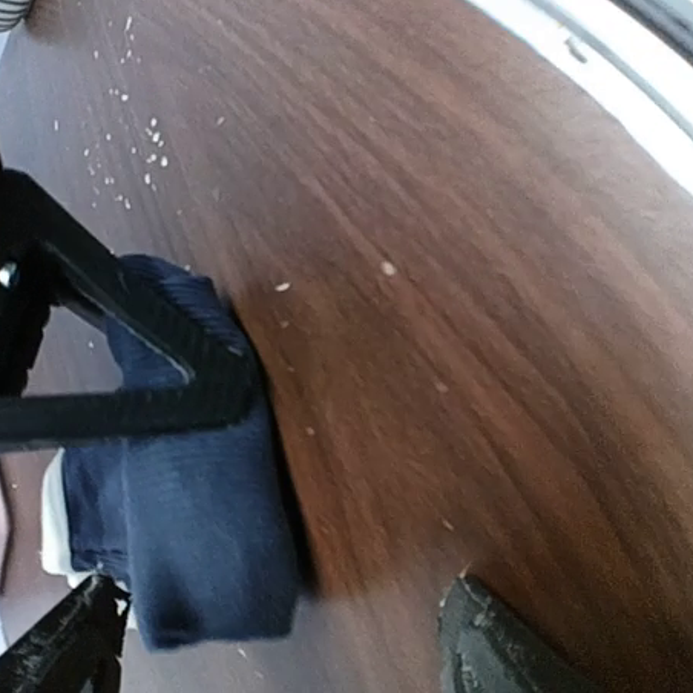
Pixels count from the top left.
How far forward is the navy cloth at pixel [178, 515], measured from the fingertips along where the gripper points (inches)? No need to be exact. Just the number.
1
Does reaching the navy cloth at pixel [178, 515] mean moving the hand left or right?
left
